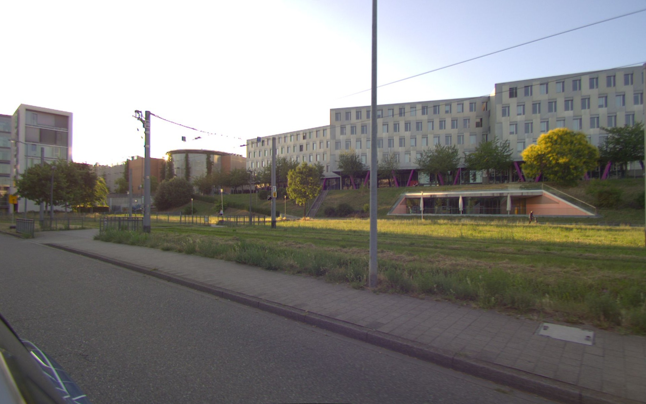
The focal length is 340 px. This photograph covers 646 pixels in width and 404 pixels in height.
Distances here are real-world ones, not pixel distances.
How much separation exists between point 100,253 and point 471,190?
60515 millimetres

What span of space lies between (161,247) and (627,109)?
270 ft

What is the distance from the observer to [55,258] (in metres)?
10.4

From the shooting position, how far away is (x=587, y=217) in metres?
43.8

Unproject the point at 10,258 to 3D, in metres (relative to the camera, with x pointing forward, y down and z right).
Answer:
(10.32, 1.72, -9.45)

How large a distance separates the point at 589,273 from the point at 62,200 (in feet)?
111

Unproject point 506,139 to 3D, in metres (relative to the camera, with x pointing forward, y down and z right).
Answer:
(69.49, -12.41, 38.97)

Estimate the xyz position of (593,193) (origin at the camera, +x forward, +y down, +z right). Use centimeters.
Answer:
(4902, -110, 4019)

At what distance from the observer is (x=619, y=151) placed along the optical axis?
2091 inches

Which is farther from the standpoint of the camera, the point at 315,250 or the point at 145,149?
the point at 145,149

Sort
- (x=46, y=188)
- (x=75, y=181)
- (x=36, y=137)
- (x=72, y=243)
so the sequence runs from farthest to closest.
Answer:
1. (x=36, y=137)
2. (x=75, y=181)
3. (x=46, y=188)
4. (x=72, y=243)

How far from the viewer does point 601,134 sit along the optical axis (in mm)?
63394

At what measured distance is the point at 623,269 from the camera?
6365 mm

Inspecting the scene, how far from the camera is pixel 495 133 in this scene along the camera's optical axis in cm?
7041

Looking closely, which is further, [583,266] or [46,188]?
[46,188]

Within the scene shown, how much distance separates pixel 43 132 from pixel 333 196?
6877cm

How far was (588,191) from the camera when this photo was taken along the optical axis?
4531 cm

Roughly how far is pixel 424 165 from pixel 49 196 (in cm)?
6218

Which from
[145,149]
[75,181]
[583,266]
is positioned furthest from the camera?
[75,181]

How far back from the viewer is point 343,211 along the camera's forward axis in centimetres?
6341

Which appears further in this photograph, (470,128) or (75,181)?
(470,128)

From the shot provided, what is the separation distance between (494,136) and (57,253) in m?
68.2

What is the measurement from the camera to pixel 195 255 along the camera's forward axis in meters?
10.0
